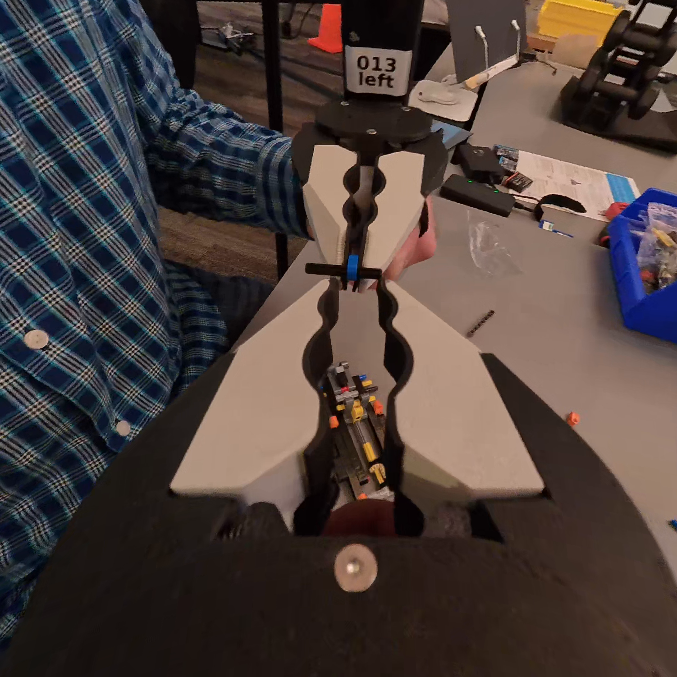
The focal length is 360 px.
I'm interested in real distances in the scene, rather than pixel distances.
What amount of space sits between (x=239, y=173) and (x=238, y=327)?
0.586 feet

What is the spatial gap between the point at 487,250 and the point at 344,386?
0.335 metres

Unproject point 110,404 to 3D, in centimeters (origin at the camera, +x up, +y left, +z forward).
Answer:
(-3.9, 14.0, 23.8)

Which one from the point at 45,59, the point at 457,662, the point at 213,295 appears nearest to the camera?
the point at 457,662

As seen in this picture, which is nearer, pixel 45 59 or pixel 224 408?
pixel 224 408

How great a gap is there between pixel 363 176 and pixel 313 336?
15.8 centimetres

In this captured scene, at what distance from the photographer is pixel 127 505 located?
6.5 cm

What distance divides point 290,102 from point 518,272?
2423mm

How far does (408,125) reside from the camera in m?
0.210

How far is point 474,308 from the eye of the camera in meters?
0.468

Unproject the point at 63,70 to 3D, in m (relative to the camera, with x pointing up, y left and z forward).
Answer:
(0.141, 0.143, 0.190)

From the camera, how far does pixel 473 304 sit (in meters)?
0.473

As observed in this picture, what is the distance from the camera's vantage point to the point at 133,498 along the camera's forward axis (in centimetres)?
6.5

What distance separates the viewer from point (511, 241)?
55.7 centimetres

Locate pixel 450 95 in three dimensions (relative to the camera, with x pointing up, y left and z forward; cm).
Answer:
(66.0, -30.6, 92.1)

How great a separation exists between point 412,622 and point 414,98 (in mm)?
1090

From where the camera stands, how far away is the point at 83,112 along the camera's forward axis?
8.04 inches

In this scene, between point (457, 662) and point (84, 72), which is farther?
point (84, 72)

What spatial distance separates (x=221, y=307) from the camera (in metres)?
0.450

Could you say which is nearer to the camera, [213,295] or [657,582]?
[657,582]

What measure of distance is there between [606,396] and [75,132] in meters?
0.528

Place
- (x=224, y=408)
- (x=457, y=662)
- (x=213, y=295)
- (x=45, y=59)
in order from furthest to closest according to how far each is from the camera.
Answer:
1. (x=213, y=295)
2. (x=45, y=59)
3. (x=224, y=408)
4. (x=457, y=662)

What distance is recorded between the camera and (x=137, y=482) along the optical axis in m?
0.068
